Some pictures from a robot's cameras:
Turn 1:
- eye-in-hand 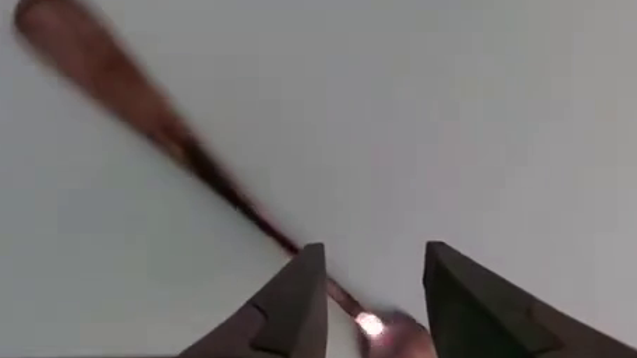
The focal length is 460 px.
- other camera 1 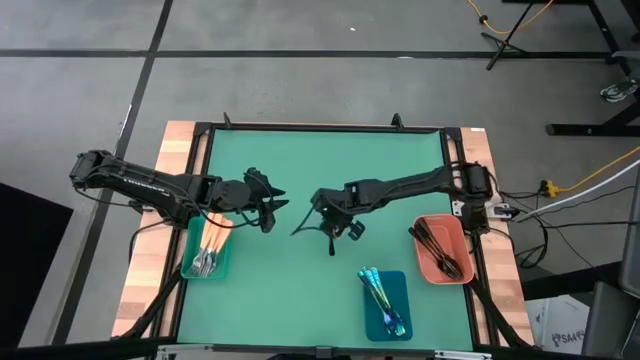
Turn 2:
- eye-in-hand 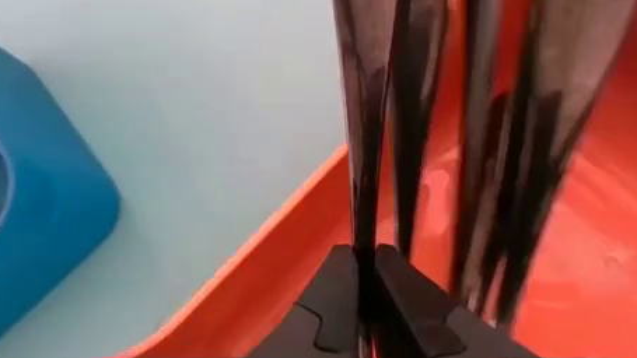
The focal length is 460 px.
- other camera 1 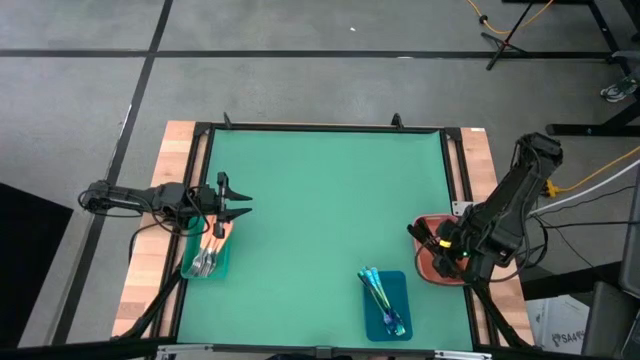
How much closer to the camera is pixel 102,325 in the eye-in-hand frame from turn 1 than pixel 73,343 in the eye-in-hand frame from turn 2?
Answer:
6.4 cm
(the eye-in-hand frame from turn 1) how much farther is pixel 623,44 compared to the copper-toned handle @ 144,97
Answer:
5.1 cm
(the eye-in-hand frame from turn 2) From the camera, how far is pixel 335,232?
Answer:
17.2 cm
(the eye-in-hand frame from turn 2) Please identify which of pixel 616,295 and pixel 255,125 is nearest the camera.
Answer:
pixel 616,295
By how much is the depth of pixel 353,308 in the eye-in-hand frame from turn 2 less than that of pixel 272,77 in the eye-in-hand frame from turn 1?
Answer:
7.3 cm
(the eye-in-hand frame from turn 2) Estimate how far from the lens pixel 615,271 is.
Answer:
15.4 cm
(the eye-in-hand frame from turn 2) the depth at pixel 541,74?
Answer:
10.9 cm
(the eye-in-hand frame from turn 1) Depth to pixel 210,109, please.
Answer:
14.0 cm
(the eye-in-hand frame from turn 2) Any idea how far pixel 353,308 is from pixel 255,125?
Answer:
13.7 cm
